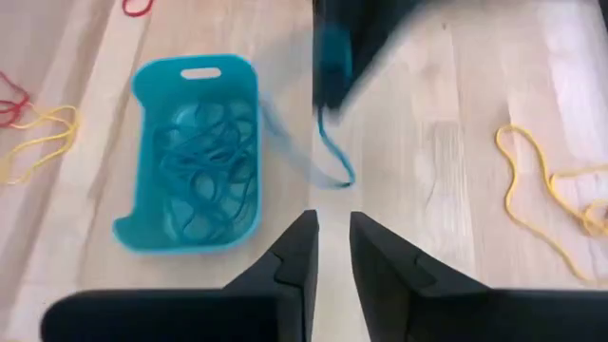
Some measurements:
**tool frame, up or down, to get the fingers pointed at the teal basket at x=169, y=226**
down

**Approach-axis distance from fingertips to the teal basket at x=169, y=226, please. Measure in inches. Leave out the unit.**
5.3

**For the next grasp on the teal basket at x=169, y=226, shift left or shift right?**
left

